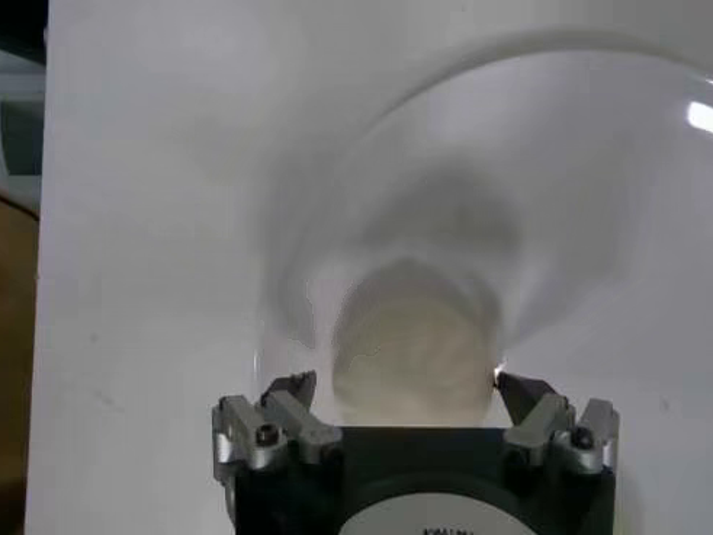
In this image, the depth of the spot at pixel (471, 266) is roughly 248 mm.
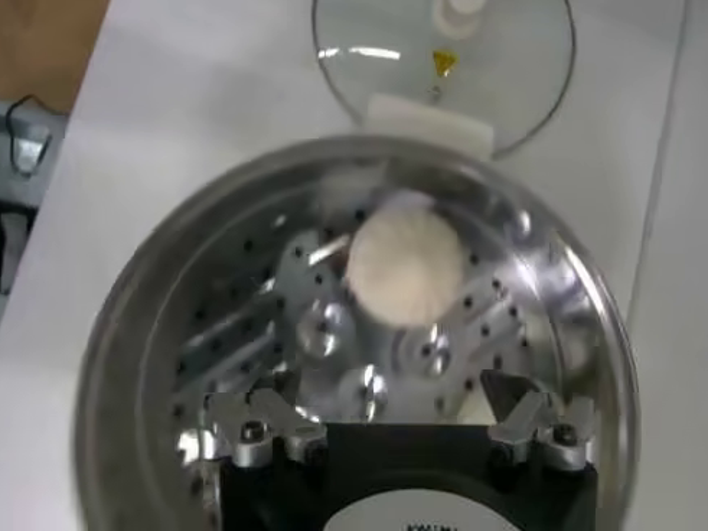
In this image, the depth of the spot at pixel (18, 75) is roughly 1201 mm.
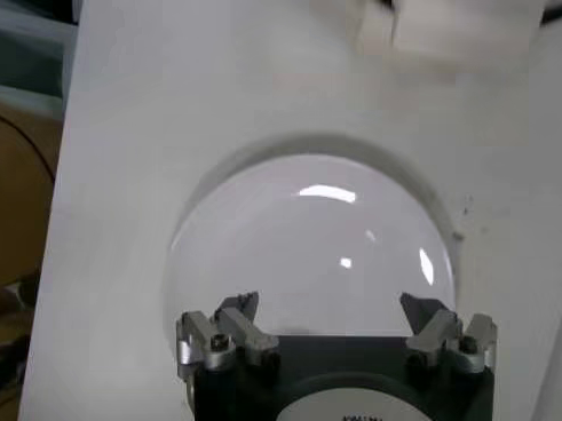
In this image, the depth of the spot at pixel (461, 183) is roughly 403 mm.
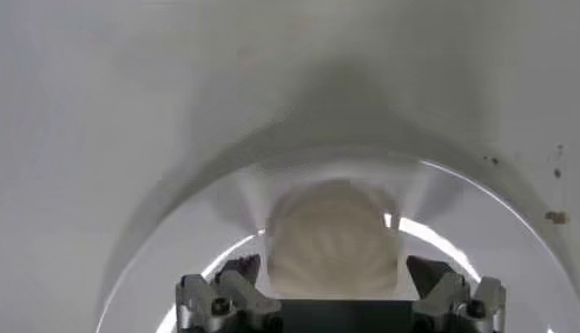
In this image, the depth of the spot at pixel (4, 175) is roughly 261 mm.
